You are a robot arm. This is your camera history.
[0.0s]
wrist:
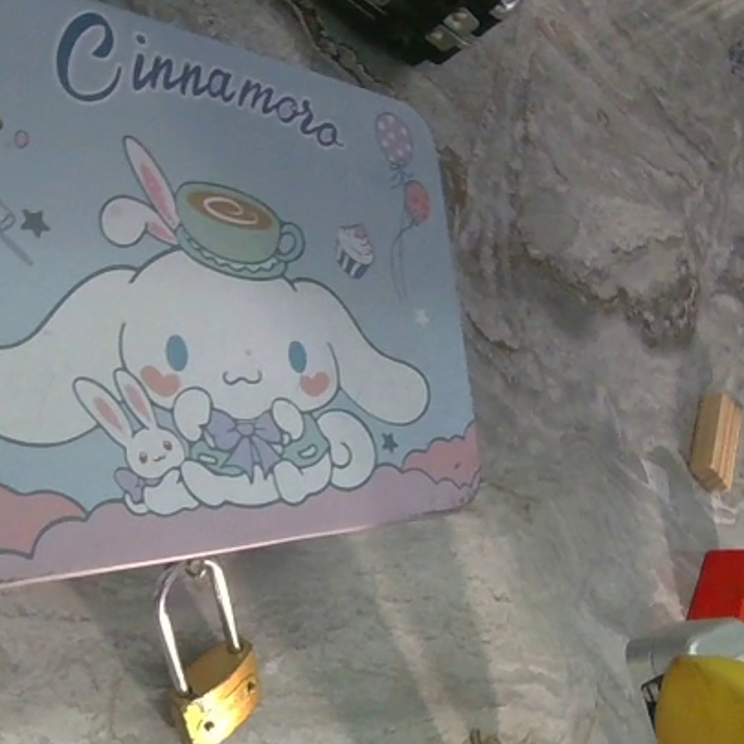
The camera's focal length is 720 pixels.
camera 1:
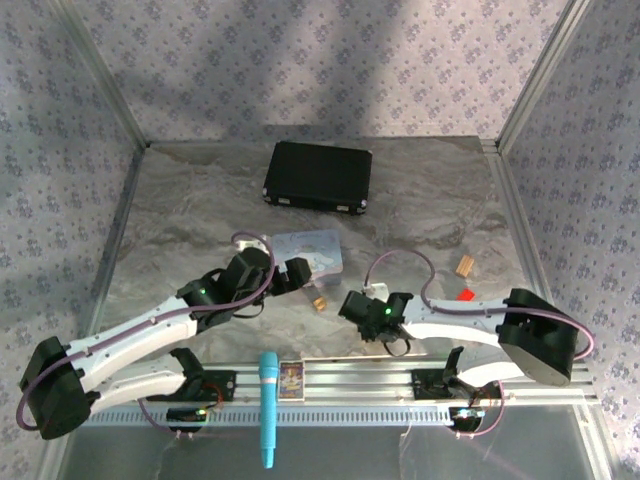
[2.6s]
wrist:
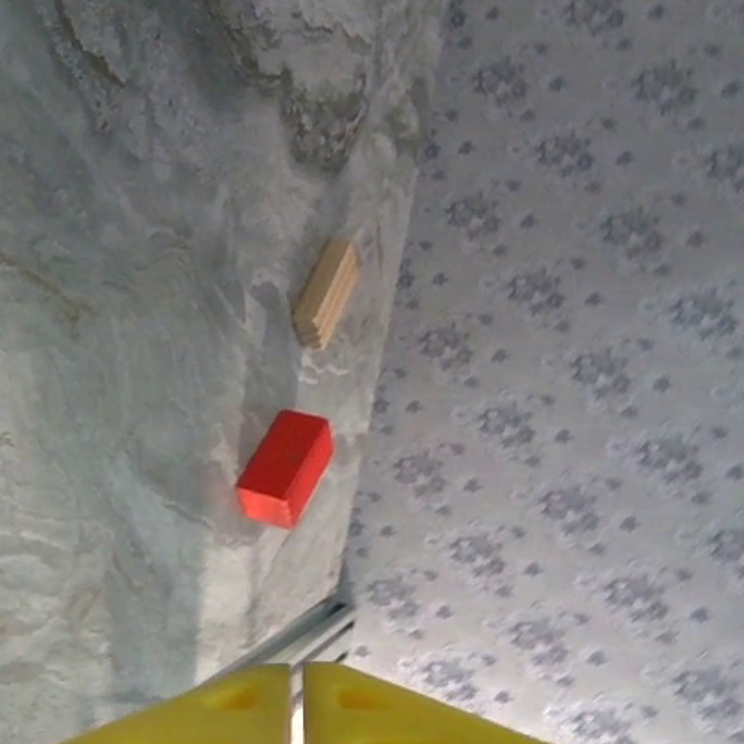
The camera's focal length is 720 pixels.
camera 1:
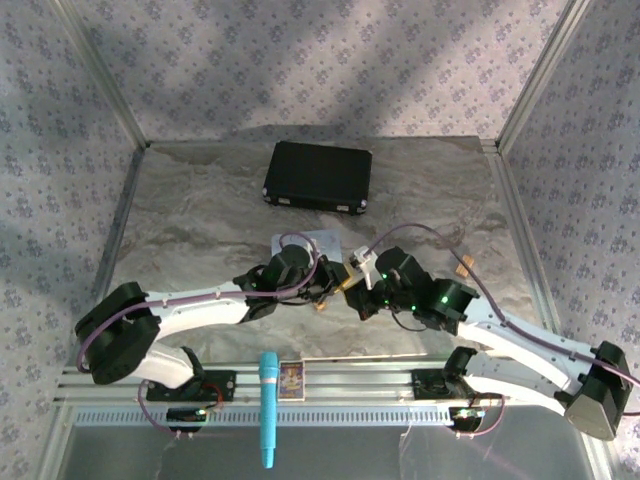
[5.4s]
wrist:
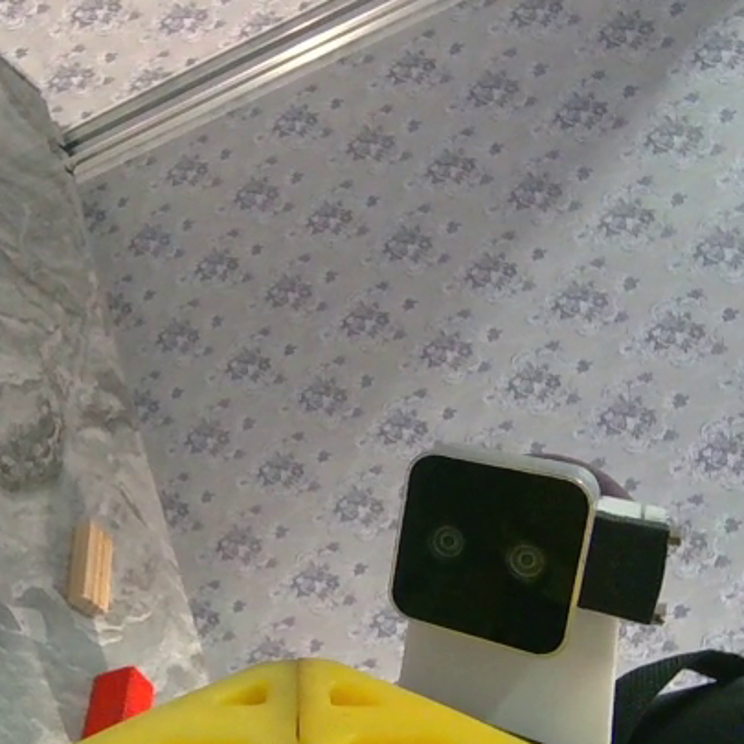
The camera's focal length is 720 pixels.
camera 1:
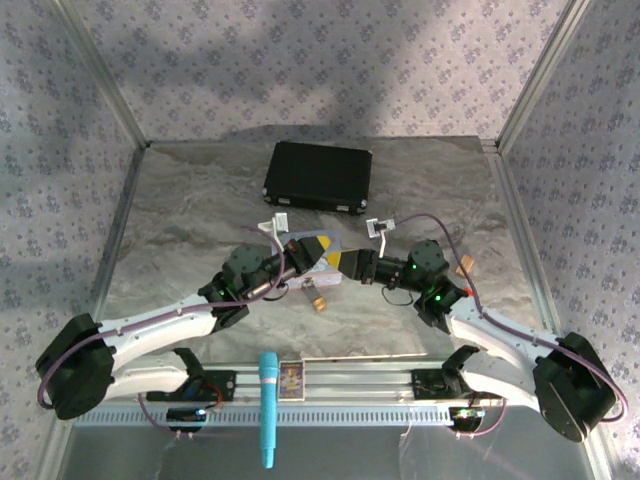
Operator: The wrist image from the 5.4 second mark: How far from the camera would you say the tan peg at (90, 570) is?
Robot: 0.491 m
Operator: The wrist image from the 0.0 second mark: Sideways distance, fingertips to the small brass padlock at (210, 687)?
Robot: 0.024 m to the left
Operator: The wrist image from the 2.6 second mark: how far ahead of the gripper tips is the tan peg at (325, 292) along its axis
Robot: 0.330 m
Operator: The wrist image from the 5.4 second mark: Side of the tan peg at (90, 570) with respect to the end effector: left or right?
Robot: Left
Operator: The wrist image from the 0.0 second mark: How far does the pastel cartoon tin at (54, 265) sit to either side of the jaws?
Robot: 0.050 m to the left
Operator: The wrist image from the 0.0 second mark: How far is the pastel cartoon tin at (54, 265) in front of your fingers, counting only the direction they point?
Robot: 0.081 m
